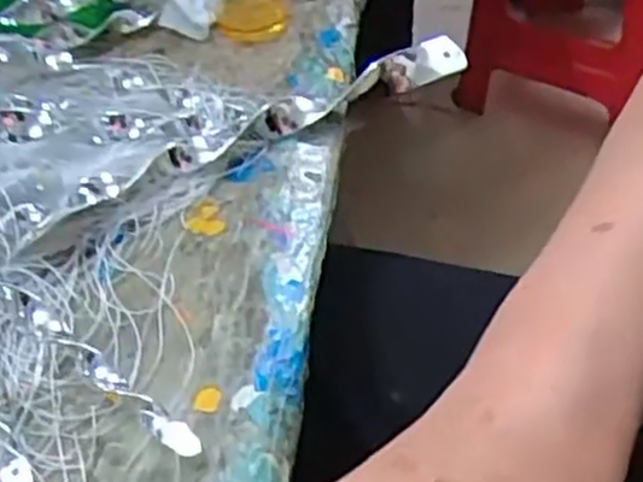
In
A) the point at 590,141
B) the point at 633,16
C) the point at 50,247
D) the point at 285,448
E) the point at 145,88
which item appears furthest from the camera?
the point at 590,141

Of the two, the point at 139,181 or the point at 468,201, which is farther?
the point at 468,201

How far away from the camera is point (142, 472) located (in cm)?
32.1

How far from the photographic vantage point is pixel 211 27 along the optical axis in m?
0.520

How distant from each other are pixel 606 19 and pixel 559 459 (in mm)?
1666

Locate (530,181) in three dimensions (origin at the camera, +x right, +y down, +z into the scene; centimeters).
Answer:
(34.9, -10.0, 142.5)

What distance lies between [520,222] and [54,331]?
3.904ft

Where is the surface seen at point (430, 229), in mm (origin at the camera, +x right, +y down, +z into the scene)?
(182, -19, 1427)

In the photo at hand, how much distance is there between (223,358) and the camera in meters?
0.352

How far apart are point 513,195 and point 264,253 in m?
1.098

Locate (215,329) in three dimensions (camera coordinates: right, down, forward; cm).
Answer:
(-4.5, 3.8, 36.4)

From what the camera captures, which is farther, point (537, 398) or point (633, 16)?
point (633, 16)

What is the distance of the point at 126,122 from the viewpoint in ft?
1.419

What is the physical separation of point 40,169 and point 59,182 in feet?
0.040

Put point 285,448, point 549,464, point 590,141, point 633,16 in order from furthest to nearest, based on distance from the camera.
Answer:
1. point 590,141
2. point 633,16
3. point 285,448
4. point 549,464

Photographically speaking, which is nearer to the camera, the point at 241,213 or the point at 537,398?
the point at 537,398

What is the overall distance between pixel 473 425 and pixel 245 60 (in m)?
0.349

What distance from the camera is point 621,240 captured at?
0.246 meters

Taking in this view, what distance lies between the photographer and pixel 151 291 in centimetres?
38.4

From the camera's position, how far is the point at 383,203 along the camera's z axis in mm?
1419

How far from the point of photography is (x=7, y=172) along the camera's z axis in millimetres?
424

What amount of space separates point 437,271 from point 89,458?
0.220m

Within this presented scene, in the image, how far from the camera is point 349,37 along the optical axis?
0.511 m
